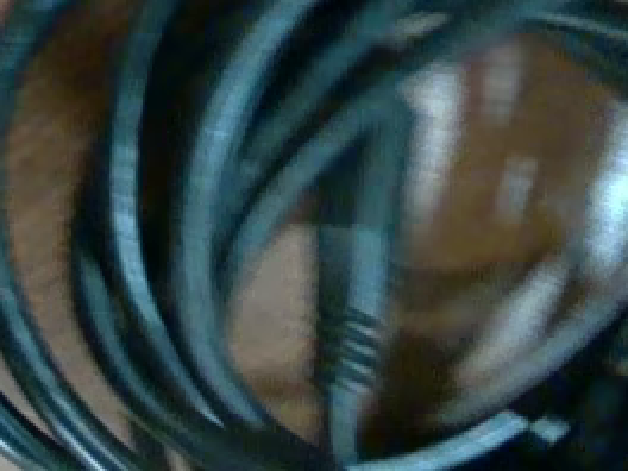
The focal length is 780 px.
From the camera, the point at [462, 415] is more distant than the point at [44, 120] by 1.6 in.
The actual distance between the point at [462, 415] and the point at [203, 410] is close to 2.4 in.
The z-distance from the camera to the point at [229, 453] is 4.3 in.
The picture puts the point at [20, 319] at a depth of 3.8 in.
